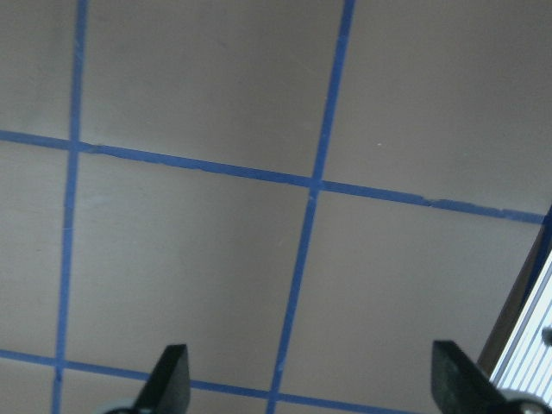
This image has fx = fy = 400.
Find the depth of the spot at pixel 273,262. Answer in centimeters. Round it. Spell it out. Forty-one centimetres.
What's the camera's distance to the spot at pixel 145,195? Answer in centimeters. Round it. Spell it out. Forty centimetres.
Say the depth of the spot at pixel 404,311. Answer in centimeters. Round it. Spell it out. Forty-two centimetres.
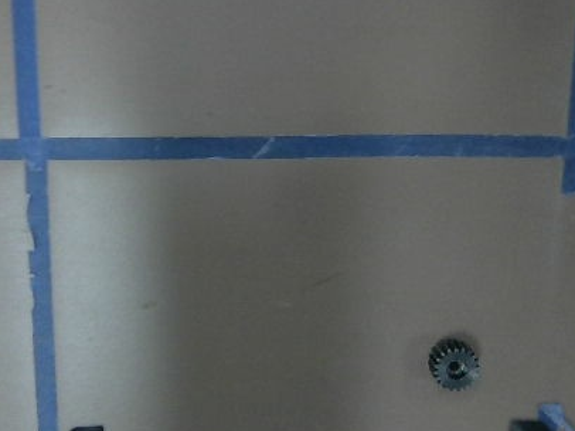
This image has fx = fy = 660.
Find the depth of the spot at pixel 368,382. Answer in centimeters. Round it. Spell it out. Thirty-two centimetres.
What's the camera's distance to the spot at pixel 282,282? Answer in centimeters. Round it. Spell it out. Thirty-one centimetres.
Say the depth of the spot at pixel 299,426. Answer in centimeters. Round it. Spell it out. Thirty-two centimetres.
